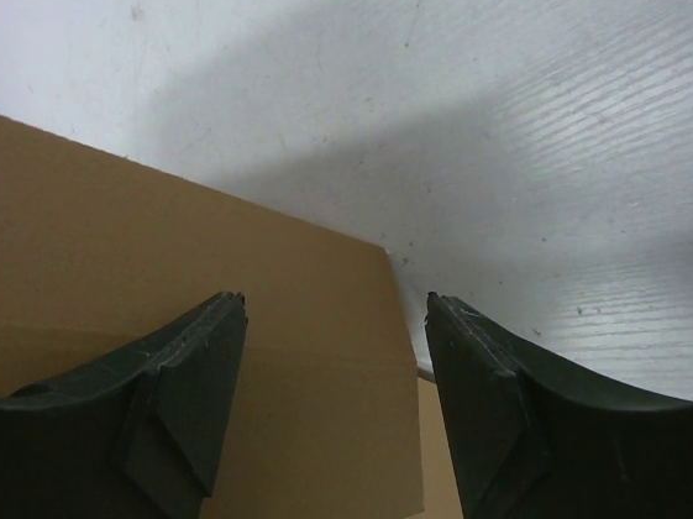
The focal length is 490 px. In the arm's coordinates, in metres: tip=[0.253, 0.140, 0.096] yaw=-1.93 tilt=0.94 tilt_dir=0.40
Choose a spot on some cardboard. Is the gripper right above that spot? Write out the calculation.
Cardboard: pixel (80, 247)
Going straight down, the gripper lands at: (476, 226)
Offset right in the image ≈ -0.043 m
Offset up in the image ≈ 0.014 m (measured parallel to the ground, though from here the point appears below the landing spot)
Image right, in the arm's axes = (cos(yaw), sin(yaw)) = (cos(-1.93), sin(-1.93)) = (-0.352, -0.936)
Image up, in the arm's axes = (-sin(yaw), cos(yaw)) = (0.936, -0.352)
Move = offset right × image right + offset up × image up = -0.043 × (-0.352, -0.936) + 0.014 × (0.936, -0.352) = (0.028, 0.035) m
Goal = tip + move = (0.253, 0.140) + (0.028, 0.035) = (0.281, 0.175) m
Distance to move = √(0.028² + 0.035²) = 0.045 m
Lined up (within 0.02 m)? 0.045 ≥ 0.02, so no
